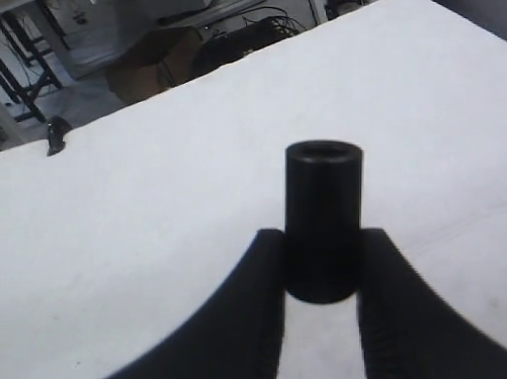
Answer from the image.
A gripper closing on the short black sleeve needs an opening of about 1.6 centimeters.
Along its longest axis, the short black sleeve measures 3.6 centimeters.
